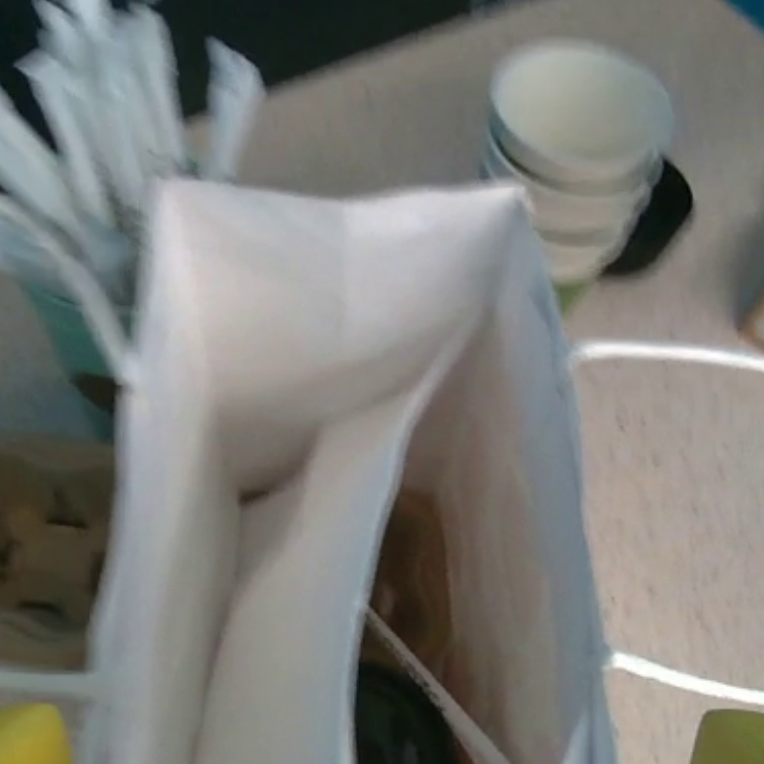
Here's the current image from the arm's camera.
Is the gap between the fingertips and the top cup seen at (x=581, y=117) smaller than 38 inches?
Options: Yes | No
Yes
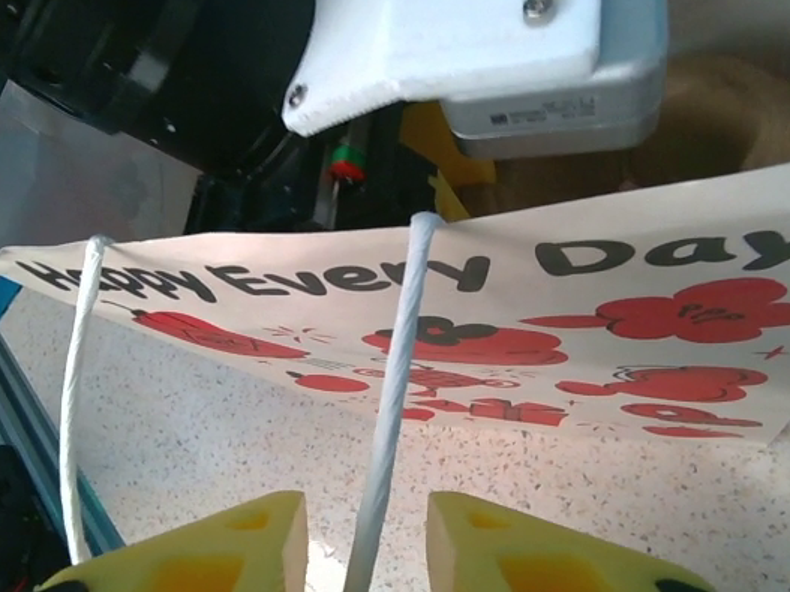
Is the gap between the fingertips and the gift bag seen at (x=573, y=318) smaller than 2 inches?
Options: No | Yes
No
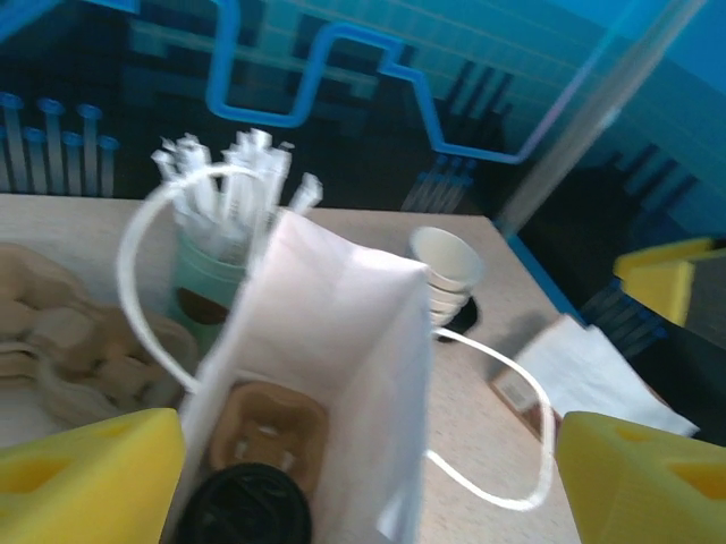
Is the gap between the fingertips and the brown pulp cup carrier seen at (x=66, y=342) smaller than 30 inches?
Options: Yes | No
Yes
